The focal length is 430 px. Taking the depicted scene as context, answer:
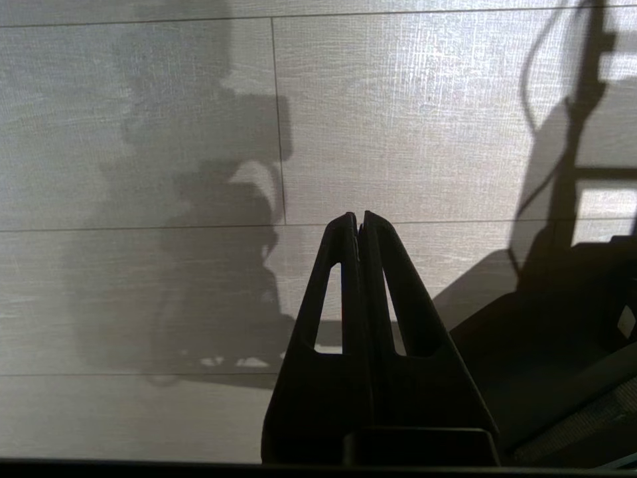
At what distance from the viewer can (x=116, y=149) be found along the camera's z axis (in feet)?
1.40

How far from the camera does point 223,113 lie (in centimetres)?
40.9

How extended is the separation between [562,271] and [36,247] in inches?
22.59

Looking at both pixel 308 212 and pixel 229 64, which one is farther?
pixel 308 212

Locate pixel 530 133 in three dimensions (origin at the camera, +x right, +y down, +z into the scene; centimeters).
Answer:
(20.1, -10.0, 40.8)

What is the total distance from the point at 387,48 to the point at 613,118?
22.2cm

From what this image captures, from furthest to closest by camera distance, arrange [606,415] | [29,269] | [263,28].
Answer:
[29,269] > [263,28] > [606,415]

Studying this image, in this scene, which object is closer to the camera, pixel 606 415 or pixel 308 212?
pixel 606 415

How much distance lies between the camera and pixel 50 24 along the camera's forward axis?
384mm

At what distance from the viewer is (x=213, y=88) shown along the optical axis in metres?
0.40

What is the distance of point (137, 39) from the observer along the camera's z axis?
386 millimetres

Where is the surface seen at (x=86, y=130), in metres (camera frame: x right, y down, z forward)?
(-0.225, -0.105, 0.420)

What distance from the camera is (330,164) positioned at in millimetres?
426

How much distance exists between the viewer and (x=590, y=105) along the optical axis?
0.40m

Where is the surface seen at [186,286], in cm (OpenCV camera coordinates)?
(-14.7, 5.3, 48.5)

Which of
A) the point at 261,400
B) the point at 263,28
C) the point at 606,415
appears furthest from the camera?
the point at 261,400

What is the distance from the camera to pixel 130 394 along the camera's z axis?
1.820ft

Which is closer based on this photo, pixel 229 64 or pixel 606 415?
pixel 606 415

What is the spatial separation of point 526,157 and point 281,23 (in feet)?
0.85

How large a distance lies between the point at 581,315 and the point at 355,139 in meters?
0.33

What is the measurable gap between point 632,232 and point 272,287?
383 millimetres

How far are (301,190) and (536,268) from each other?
0.27 metres

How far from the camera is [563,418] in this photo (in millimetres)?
304
